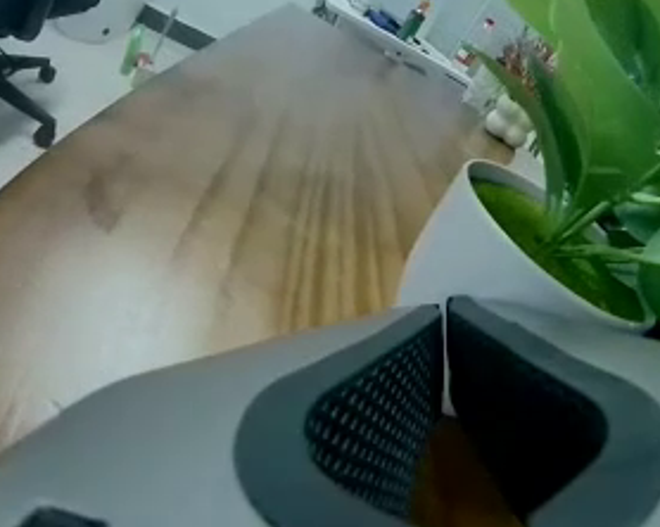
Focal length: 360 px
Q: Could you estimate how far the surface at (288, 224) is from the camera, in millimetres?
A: Its depth is about 198 millimetres.
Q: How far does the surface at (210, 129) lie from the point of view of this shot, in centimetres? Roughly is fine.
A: I'd estimate 22 centimetres.
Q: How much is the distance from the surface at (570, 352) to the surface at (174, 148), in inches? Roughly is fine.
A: roughly 8 inches
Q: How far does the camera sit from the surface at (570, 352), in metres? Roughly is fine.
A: Approximately 0.07 metres.
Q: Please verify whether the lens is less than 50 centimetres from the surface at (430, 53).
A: no
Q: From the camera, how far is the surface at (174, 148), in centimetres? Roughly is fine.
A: Roughly 19 centimetres.
